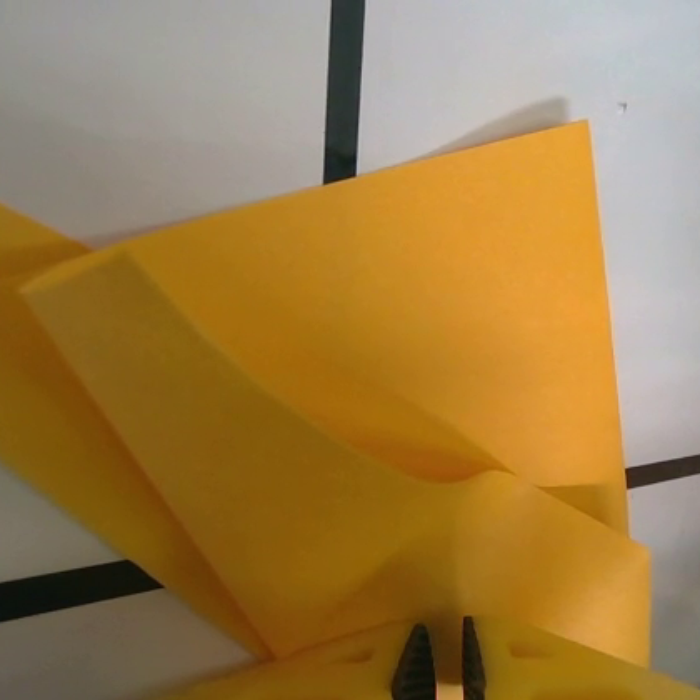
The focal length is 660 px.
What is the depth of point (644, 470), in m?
0.12
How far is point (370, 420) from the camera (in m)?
0.08
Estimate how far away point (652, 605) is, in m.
0.13
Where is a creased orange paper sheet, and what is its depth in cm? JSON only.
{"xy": [325, 404], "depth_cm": 7.6}
